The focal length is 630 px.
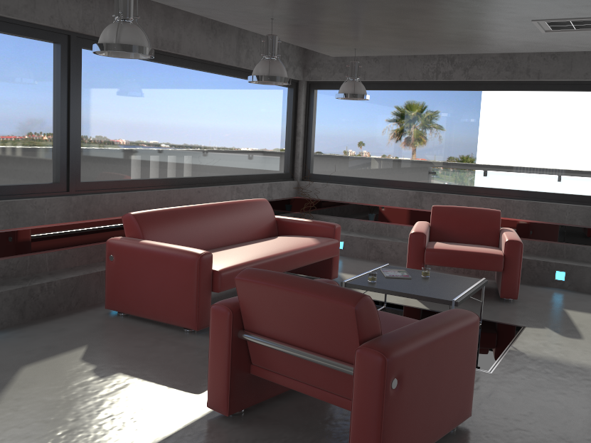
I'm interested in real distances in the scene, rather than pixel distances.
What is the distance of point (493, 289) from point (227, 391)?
4.55 m

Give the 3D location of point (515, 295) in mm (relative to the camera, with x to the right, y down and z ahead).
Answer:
(2309, 774, 6626)

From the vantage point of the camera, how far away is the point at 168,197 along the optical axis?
6979mm

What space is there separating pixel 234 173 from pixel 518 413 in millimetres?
5248

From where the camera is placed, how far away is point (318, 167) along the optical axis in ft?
31.3

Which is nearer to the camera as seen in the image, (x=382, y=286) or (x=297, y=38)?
(x=382, y=286)

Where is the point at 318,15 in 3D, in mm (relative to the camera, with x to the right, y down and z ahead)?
(192, -1742, 5308)

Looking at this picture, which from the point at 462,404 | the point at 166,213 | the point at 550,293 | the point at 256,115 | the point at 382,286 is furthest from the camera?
the point at 256,115

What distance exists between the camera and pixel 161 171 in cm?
705

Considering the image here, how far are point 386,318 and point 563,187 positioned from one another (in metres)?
4.95

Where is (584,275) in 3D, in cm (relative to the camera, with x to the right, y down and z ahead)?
(335, 63, 732)

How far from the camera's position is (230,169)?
26.9 ft

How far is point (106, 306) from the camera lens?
5.50m

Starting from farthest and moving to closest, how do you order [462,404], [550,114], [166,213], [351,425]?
[550,114] > [166,213] > [462,404] > [351,425]

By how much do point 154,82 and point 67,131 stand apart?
4.39ft

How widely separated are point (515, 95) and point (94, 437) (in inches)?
264

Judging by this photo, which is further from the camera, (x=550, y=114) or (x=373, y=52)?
(x=550, y=114)

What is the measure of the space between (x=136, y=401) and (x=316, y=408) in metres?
1.07

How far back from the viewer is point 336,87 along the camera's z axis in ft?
30.3

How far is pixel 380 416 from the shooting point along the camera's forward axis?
9.43ft

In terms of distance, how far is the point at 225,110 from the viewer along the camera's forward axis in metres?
7.97

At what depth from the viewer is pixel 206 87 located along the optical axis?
7594mm

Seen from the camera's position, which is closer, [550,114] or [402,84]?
[550,114]
